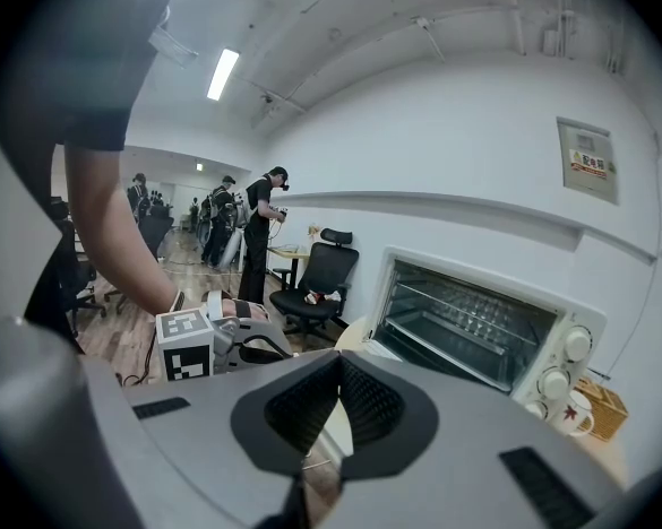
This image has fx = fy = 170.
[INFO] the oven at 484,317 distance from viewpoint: 0.363 m
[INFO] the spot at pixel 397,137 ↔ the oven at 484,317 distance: 1.594 m
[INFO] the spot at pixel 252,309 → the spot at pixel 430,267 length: 0.317 m
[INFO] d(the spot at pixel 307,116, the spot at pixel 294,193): 1.374 m
